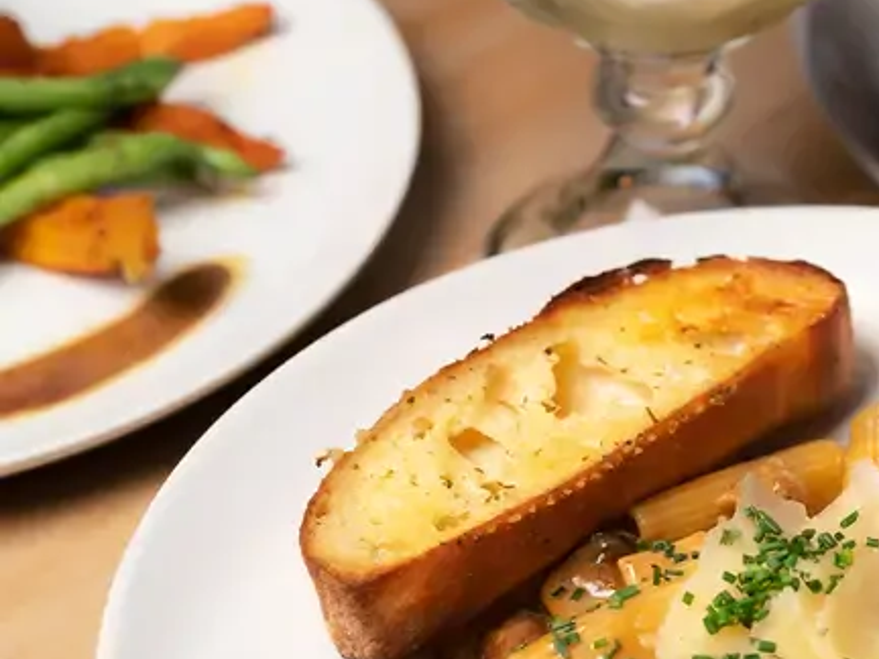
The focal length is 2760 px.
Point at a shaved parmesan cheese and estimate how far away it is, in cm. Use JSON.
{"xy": [821, 625], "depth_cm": 52.3}
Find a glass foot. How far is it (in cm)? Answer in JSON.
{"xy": [625, 198], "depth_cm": 68.6}
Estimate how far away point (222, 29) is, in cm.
70.9
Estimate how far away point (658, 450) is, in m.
0.562
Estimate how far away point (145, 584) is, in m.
0.525
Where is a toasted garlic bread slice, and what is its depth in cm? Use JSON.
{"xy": [562, 438], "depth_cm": 56.7}
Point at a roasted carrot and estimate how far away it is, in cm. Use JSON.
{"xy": [159, 41], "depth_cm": 70.8}
